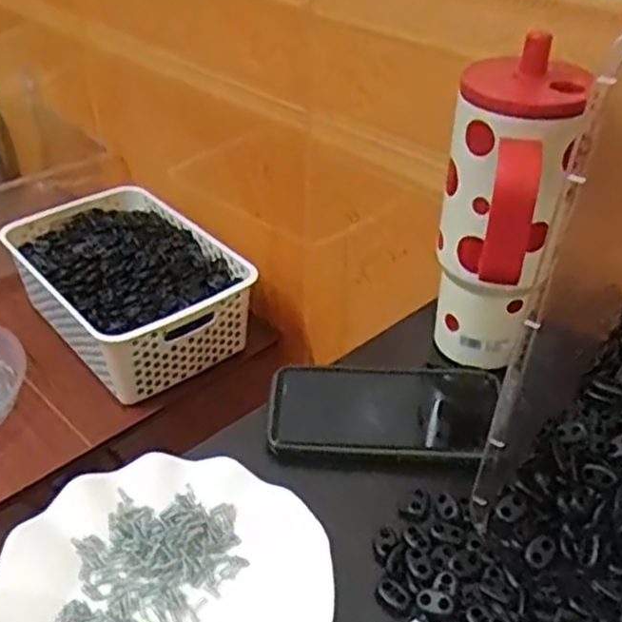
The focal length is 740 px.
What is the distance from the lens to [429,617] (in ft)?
1.315

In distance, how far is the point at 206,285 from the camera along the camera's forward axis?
2.894 ft

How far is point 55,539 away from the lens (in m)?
0.424

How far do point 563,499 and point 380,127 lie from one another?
1.381 ft

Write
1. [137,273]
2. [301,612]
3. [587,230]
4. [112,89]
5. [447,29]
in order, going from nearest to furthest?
[301,612], [587,230], [447,29], [137,273], [112,89]

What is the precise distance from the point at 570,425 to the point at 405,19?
0.398 metres

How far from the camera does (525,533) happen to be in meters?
0.430

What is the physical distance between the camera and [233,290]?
83.4cm

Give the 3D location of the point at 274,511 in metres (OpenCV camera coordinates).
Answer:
(-0.022, 0.122, 0.447)

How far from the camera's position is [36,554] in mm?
415

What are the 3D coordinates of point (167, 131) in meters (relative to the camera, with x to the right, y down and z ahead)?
(-0.238, -0.297, 1.220)

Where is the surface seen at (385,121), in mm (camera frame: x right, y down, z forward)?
(72, -184, 723)

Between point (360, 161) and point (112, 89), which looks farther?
point (112, 89)

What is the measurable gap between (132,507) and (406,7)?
1.588 feet

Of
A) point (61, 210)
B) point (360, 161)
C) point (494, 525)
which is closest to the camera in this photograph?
point (494, 525)

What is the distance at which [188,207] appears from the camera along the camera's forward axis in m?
1.110

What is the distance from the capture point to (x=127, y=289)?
0.855 metres

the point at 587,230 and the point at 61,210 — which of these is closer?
the point at 587,230

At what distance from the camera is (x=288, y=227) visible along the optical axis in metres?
0.873

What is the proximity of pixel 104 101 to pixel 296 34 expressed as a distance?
0.601 metres

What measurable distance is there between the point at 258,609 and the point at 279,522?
54mm

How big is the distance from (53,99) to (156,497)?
98.9cm

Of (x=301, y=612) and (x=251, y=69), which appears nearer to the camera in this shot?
(x=301, y=612)
